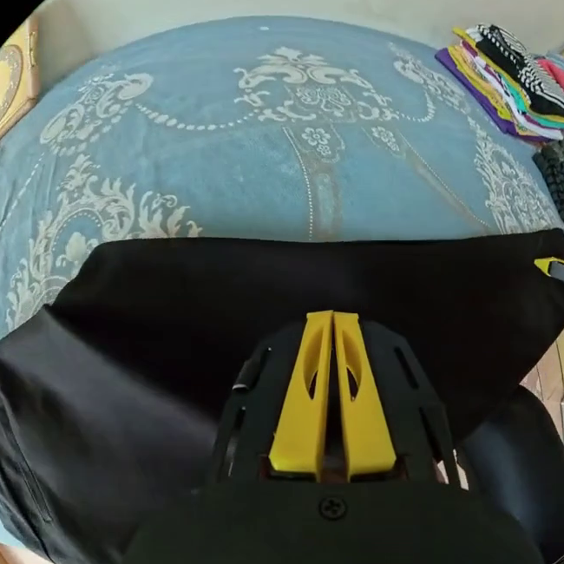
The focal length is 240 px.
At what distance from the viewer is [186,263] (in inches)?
8.45

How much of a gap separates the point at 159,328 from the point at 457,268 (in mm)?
315

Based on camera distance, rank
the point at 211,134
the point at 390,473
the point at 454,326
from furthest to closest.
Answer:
1. the point at 211,134
2. the point at 454,326
3. the point at 390,473

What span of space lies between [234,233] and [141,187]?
13.8cm

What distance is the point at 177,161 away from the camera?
0.915 feet

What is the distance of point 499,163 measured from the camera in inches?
14.43

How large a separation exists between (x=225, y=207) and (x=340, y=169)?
14.9cm

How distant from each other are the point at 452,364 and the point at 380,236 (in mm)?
164

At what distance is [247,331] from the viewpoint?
0.673ft

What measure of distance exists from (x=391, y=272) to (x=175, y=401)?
231 mm

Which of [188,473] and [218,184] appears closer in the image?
[188,473]

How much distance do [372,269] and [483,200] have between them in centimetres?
29.9

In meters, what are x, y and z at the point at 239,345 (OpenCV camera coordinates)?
(-0.036, 0.052, 0.201)

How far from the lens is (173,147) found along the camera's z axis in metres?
0.286

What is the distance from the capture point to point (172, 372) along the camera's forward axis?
0.193m

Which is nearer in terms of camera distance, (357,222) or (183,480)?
(183,480)

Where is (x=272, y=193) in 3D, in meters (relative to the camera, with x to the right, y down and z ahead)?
(-0.014, -0.100, 0.273)

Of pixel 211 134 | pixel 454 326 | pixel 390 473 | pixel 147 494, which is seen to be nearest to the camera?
pixel 390 473

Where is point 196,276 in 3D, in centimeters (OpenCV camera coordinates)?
(-7.6, -0.7, 21.4)

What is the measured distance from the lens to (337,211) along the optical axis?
27.3cm

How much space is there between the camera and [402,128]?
34.1cm

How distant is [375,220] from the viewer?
27.4 centimetres

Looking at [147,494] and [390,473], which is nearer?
[390,473]
